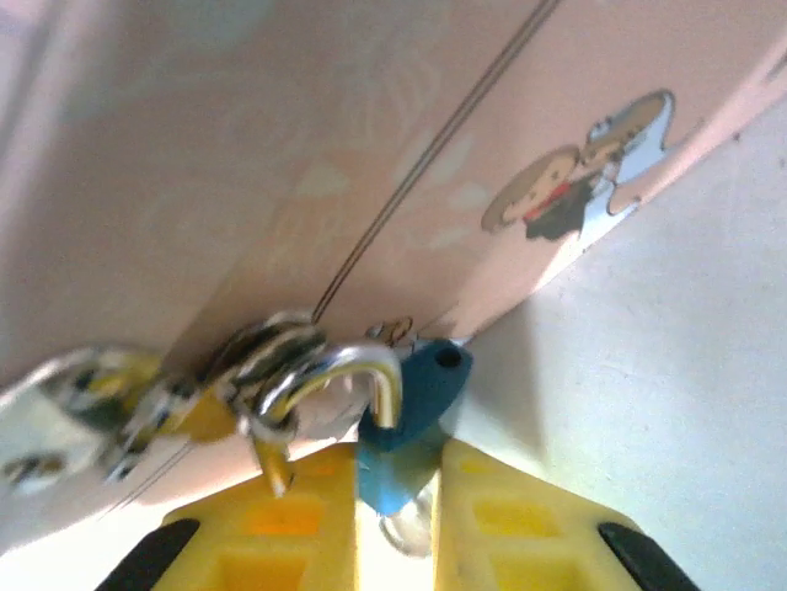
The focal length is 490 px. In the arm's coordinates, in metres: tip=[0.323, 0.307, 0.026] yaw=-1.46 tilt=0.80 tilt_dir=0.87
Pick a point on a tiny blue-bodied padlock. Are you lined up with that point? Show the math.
Tiny blue-bodied padlock: pixel (417, 392)
Spot straight below the gripper: (398, 468)
Gap right in the image ~ 0.010 m
Gap up in the image ~ 0.016 m
Image right, in the arm's axes = (cos(yaw), sin(yaw)) = (cos(-1.46), sin(-1.46)) = (0.111, -0.994)
Image up, in the arm's axes = (-sin(yaw), cos(yaw)) = (0.994, 0.111)
Move = gap right * image right + gap up * image up = 0.010 * (0.111, -0.994) + 0.016 * (0.994, 0.111) = (0.017, -0.008) m
Target = tip + move = (0.323, 0.307) + (0.017, -0.008) = (0.340, 0.299) m
Distance to move = sqrt(0.017**2 + (-0.008)**2) = 0.019 m
Lined up (within 0.02 m)? 0.019 < 0.02, so yes
